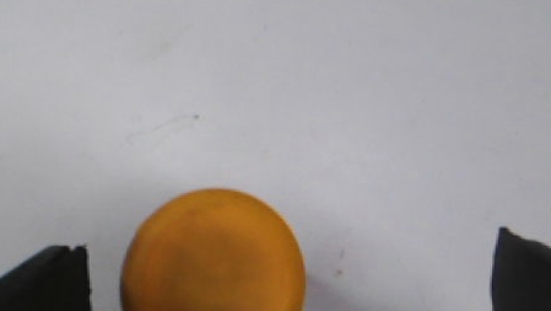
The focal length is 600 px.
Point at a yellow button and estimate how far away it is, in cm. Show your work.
Pixel: (211, 278)
Opposite edges: (122, 285), (304, 285)
Apparent size = 304 - 122 = 182 px
True size ≈ 3.8 cm
Depth = focal length * true size / apparent size = 600 * 3.8 / 182 = 12.5 cm
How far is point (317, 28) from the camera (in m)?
0.22
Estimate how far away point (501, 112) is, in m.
0.23
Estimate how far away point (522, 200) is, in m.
0.22
